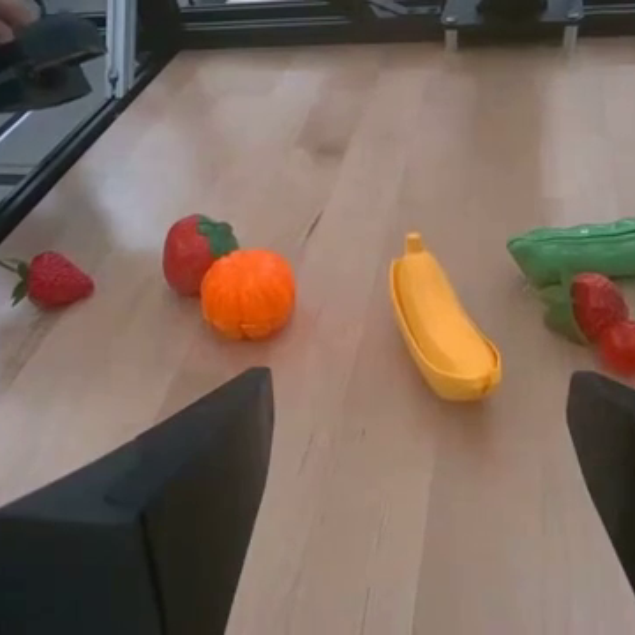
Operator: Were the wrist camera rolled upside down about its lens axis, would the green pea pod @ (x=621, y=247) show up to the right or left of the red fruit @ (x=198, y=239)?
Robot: left
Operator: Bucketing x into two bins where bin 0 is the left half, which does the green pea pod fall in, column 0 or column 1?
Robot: column 1
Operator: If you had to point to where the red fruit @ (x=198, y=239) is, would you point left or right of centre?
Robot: left
